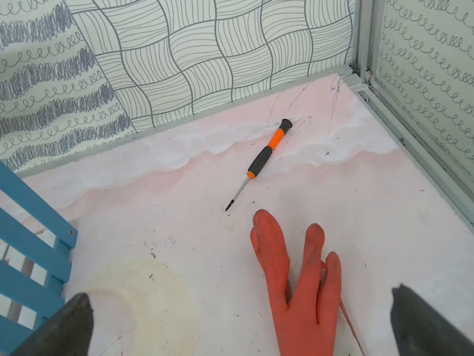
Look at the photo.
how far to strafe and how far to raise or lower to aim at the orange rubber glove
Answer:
Right 2.0 inches, down 5.6 inches
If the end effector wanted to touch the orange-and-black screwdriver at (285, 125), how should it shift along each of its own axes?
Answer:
Right 2.4 inches, down 3.5 inches, forward 12.3 inches
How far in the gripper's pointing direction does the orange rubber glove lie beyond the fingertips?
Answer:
About 3.7 inches
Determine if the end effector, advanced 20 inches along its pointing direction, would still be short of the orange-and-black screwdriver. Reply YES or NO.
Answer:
NO
